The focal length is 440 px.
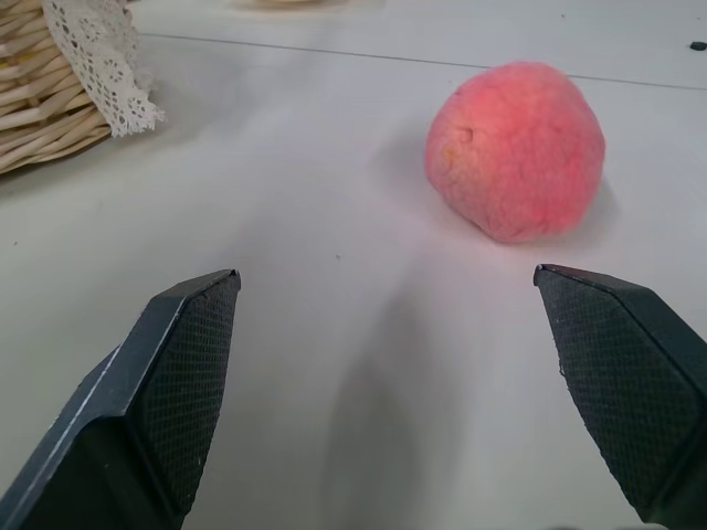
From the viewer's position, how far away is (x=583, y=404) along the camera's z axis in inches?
3.24

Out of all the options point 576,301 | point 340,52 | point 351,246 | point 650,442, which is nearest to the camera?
point 650,442

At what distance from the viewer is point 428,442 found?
0.120 m

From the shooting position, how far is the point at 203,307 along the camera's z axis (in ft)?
0.258

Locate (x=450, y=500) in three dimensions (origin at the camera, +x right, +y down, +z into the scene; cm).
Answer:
(2.6, 6.0, 11.0)

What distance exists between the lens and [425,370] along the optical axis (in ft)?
0.446

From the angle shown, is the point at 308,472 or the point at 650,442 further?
the point at 308,472

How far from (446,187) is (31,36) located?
0.197 m

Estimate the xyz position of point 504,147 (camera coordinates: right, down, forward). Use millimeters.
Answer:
(55, -41, 155)

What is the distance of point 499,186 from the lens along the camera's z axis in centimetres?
16.0

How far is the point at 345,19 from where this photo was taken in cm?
38.0

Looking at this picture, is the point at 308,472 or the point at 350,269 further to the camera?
the point at 350,269

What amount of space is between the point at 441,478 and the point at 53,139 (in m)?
0.233

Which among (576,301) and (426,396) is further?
(426,396)

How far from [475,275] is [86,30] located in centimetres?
21.8

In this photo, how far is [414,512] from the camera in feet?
0.355

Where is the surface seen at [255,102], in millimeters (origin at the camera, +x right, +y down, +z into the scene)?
(-57, -99, 268)

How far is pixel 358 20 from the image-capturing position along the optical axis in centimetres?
37.7

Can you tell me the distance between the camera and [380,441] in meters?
0.120

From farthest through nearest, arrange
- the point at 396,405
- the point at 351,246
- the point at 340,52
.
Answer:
1. the point at 340,52
2. the point at 351,246
3. the point at 396,405

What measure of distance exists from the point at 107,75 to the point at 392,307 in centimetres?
19.0

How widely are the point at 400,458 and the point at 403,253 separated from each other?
0.078 meters

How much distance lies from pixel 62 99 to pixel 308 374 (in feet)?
0.620
